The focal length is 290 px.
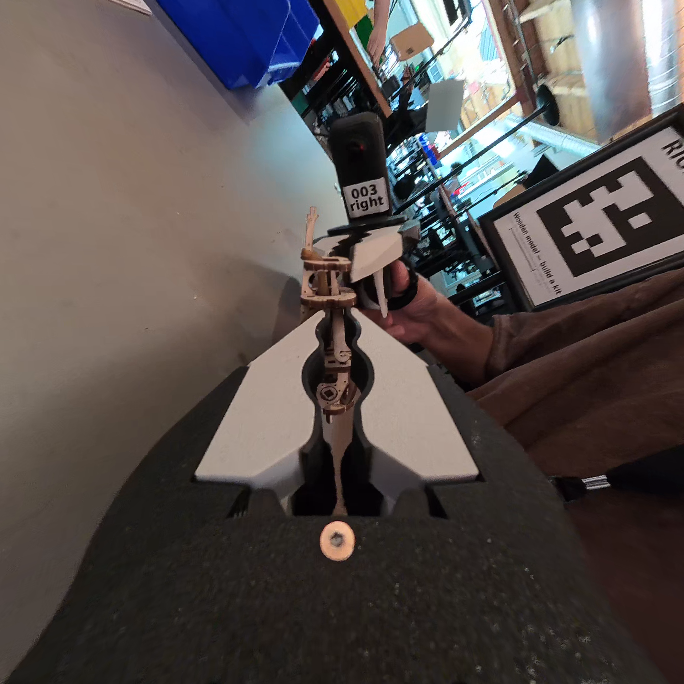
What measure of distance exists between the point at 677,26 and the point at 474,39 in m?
3.54

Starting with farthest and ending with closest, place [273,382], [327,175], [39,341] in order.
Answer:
[327,175]
[39,341]
[273,382]

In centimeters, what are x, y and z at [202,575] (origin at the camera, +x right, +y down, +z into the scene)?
(-2.2, 3.7, 4.5)

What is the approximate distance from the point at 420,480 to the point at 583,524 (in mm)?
249

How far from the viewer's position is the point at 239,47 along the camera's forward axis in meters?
0.29

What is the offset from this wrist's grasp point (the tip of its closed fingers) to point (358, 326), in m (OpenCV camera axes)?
(0.007, 0.008, -0.035)

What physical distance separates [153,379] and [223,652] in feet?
0.41

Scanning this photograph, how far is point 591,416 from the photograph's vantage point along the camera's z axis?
0.26 m

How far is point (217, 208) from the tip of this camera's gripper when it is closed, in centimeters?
15.2

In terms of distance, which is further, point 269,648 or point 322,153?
point 322,153

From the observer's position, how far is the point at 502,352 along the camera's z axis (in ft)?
1.24

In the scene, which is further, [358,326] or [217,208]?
[217,208]

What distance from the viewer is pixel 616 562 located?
0.19m

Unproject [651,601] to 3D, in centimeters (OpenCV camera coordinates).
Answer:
(18.8, 15.7, 17.4)

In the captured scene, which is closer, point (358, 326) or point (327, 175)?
point (358, 326)

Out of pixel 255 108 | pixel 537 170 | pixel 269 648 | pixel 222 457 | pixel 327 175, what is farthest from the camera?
pixel 537 170

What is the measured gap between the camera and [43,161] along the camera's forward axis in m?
0.14

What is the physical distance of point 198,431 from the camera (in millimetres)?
74

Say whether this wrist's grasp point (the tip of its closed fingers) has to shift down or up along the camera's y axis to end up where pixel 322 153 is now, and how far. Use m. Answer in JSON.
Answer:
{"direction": "up", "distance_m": 0.325}

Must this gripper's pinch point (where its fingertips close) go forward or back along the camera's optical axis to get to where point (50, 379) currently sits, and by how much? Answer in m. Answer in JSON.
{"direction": "back", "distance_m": 0.044}

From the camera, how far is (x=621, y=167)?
0.47 metres

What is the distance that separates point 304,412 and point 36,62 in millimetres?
244

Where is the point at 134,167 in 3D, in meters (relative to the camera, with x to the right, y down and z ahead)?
(-0.130, -0.109, 0.180)

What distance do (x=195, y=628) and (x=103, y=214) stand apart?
0.19m

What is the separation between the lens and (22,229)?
0.12 meters

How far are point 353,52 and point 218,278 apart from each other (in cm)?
153.4

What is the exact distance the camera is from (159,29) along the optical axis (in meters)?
0.26
